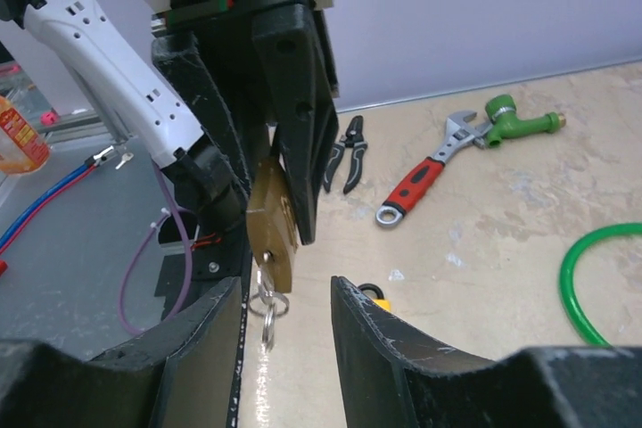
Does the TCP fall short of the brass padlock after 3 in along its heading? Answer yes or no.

No.

